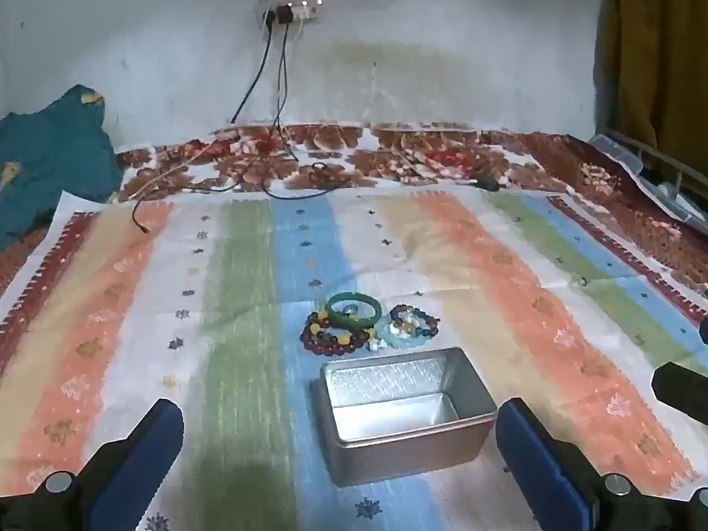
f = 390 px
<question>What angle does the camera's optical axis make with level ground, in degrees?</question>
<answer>31 degrees</answer>
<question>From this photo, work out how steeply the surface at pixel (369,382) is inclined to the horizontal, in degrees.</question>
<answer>83 degrees</answer>
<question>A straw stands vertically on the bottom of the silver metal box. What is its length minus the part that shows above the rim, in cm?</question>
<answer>6.3cm</answer>
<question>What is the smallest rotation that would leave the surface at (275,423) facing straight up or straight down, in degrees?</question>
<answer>0 degrees</answer>
